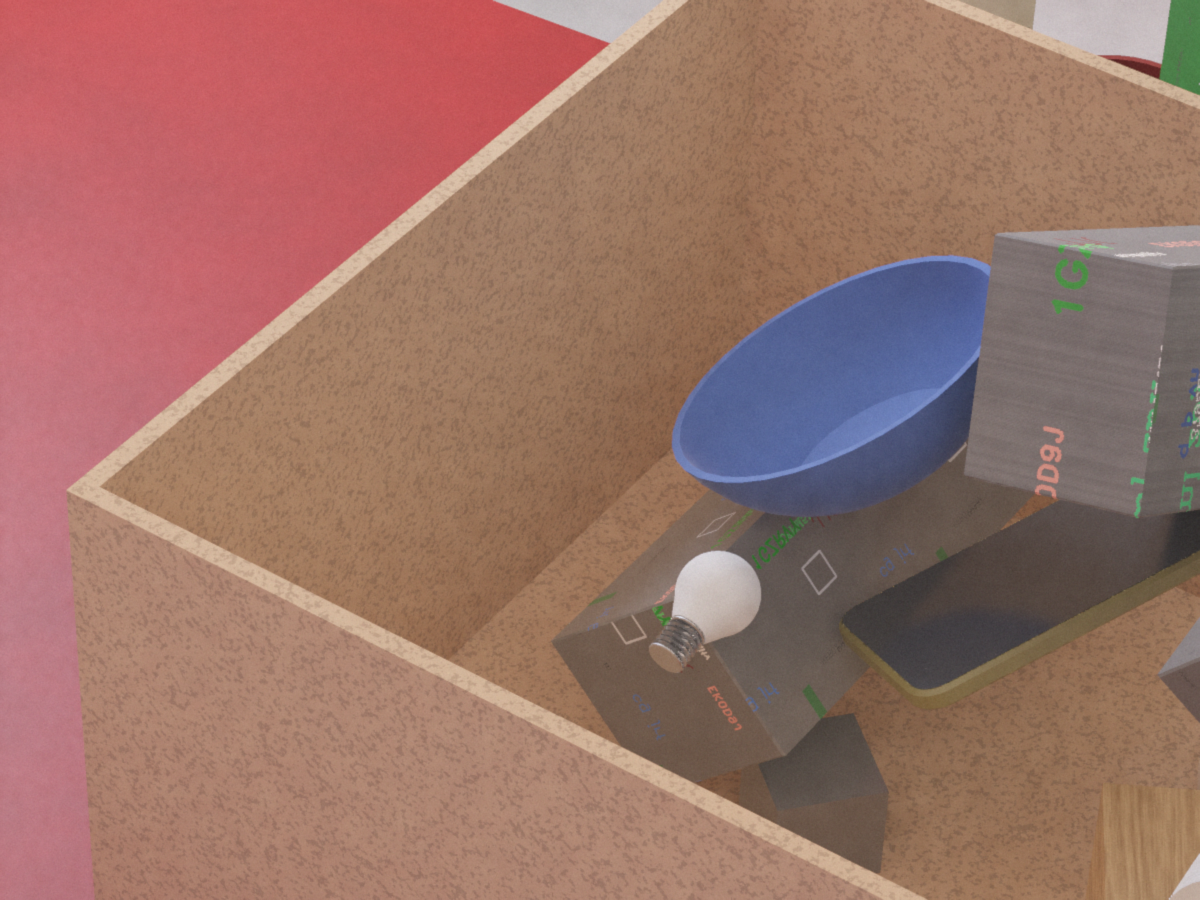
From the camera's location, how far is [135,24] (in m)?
1.886

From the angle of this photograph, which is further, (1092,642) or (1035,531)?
(1092,642)

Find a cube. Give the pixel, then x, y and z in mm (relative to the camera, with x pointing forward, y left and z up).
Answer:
[825,792], at (1466, -79, -119)

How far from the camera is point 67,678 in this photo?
61.48 inches

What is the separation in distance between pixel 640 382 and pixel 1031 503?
0.160 meters

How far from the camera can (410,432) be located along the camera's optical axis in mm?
1473

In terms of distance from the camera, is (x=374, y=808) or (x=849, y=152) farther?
(x=849, y=152)

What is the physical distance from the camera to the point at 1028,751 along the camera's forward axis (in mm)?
1543

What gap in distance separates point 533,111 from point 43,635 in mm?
286

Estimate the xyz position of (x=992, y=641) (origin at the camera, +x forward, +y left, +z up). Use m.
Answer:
(1.411, -0.132, -0.064)

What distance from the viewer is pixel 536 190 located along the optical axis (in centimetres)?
148.2

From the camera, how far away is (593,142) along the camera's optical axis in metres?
1.505

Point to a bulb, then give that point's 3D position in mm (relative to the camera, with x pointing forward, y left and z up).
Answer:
(707, 607), at (1396, -36, -52)

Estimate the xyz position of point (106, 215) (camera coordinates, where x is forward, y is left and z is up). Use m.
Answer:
(1.778, 0.209, 0.099)

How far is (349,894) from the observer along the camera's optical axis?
1338 millimetres

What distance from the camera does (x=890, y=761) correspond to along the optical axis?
153.7 cm

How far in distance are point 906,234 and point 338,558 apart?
0.273 meters

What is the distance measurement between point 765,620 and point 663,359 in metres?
0.212

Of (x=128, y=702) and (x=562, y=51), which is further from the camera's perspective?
(x=562, y=51)
